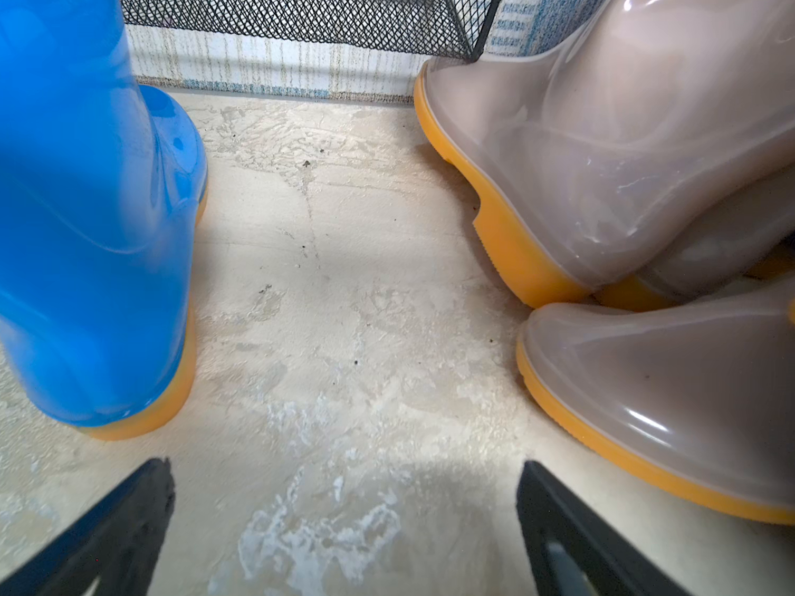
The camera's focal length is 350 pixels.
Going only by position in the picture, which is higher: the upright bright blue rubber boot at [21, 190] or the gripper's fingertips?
the upright bright blue rubber boot at [21, 190]
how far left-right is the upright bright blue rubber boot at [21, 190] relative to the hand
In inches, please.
2.8 in left
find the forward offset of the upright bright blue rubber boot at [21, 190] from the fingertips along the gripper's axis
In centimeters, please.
1.4 cm
